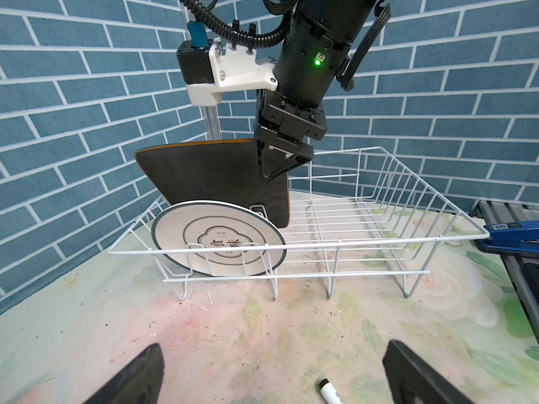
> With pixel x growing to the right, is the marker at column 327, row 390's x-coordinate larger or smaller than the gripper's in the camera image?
larger
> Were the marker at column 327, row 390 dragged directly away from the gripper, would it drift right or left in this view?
right
